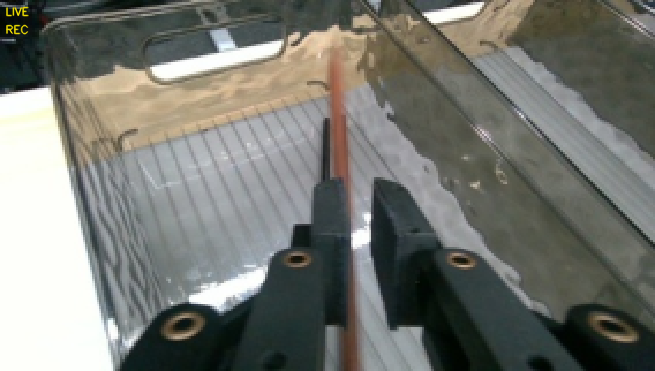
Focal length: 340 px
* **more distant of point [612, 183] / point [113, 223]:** point [612, 183]
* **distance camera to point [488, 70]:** 11.7in
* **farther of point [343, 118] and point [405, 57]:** point [343, 118]
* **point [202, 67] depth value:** 8.0in
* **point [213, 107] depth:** 8.7in
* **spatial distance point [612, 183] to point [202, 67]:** 11.7in
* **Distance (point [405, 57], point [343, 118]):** 2.8in
